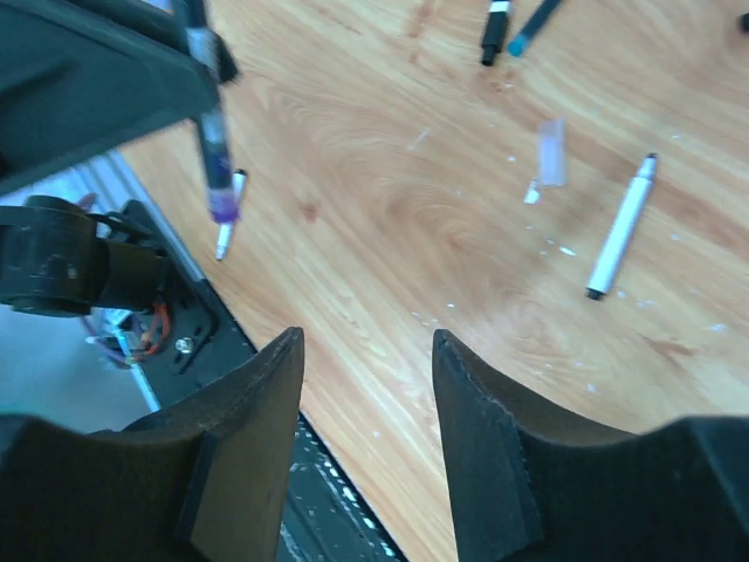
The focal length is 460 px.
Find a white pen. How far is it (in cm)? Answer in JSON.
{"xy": [606, 266], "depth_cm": 25.0}
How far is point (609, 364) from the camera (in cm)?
25.0
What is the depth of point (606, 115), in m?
0.27
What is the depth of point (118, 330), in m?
0.48
